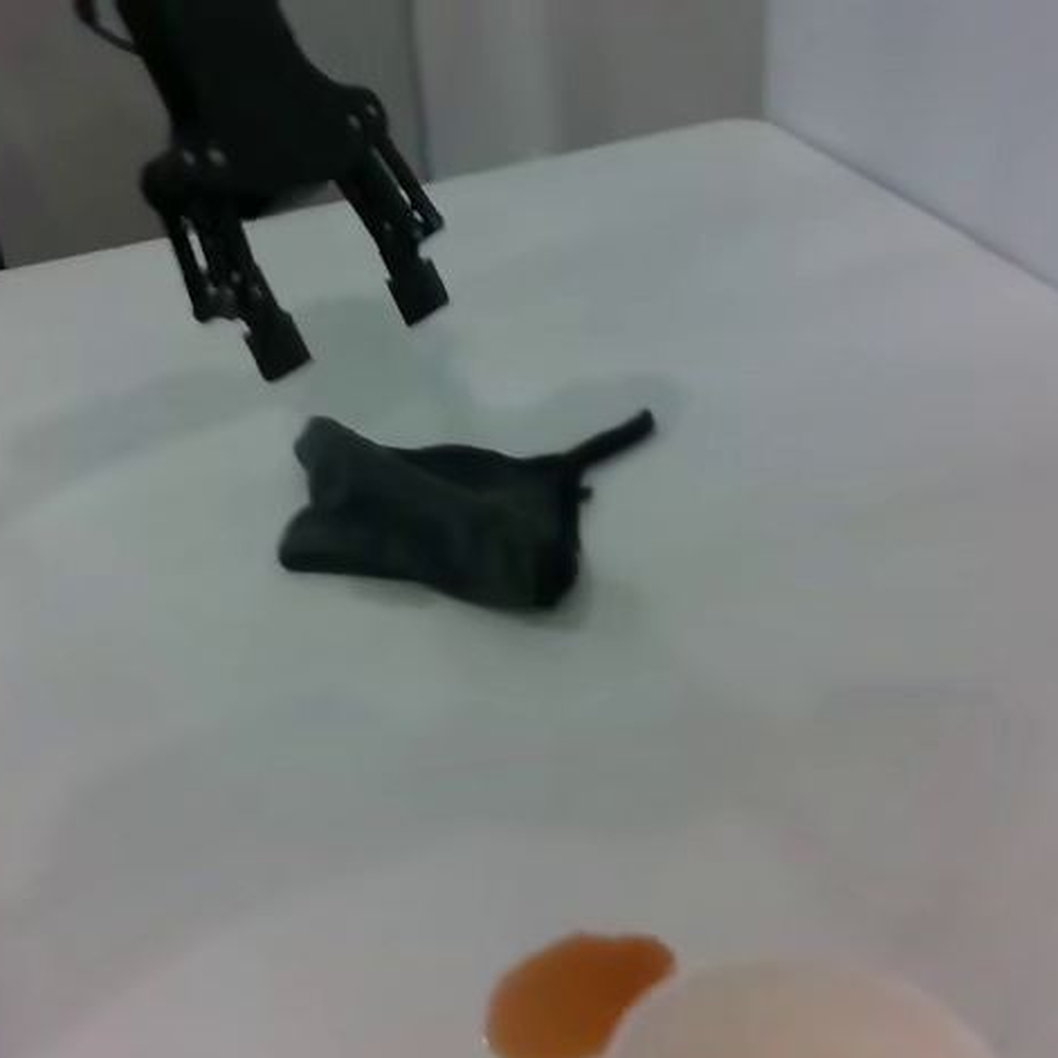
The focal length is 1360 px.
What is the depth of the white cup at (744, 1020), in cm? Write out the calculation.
Actual size ≈ 8.2 cm
Edges: (623, 1020), (960, 1020)
Apparent size = 960 − 623 = 337 px
Distance = focal length × actual size ÷ apparent size = 1360 × 8.2 ÷ 337 = 33.1 cm
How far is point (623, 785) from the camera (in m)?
0.410
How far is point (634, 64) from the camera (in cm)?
126.6
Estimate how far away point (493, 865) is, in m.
0.389
